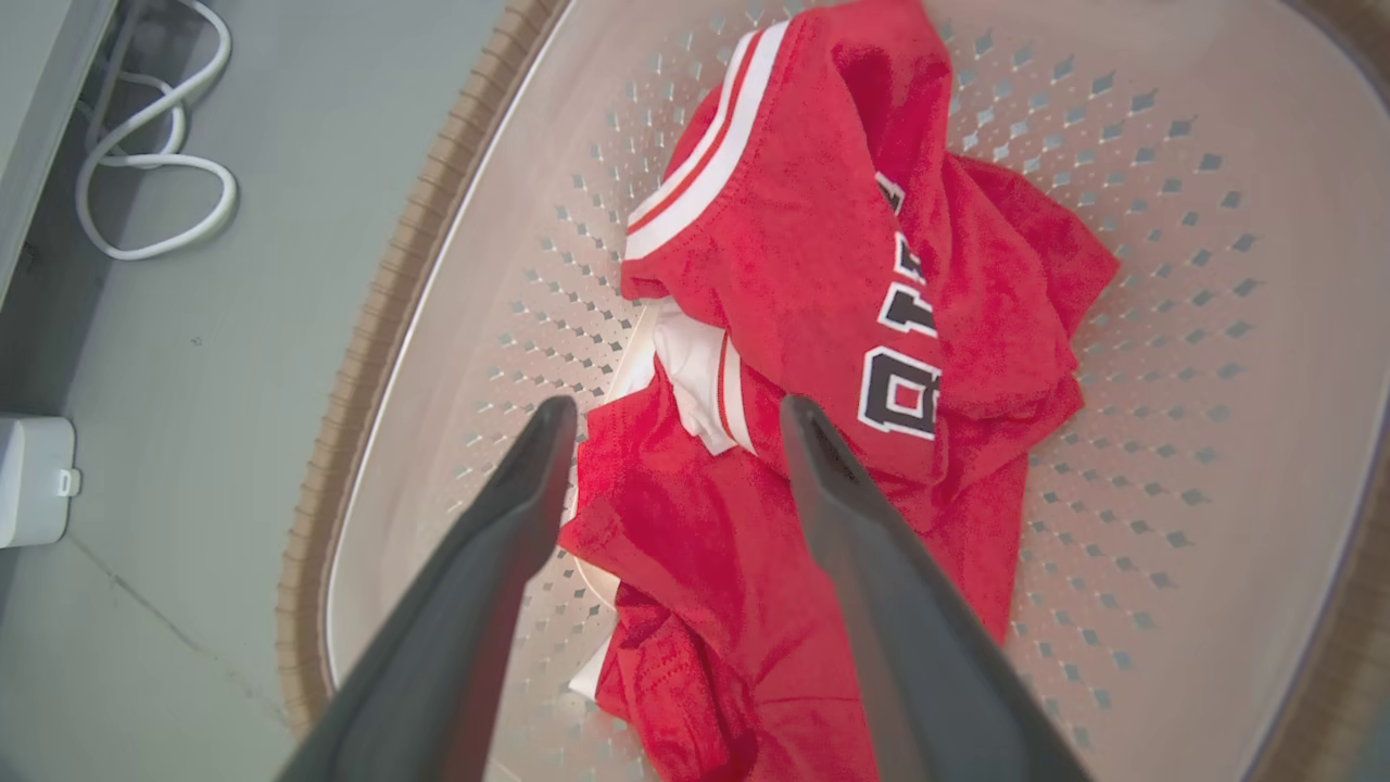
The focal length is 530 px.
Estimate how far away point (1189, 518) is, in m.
0.14
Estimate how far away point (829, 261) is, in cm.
16.7
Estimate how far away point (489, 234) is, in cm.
17.6
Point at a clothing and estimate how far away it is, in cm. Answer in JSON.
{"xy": [805, 281], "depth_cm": 17.0}
